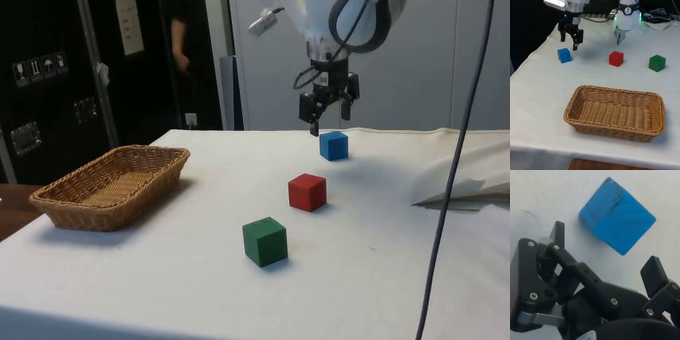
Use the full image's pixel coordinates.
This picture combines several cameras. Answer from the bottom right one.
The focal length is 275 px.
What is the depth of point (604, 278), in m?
0.36
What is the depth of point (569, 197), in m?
0.29
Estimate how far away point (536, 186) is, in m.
0.28
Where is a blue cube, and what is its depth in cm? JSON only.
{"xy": [616, 216], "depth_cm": 25.9}
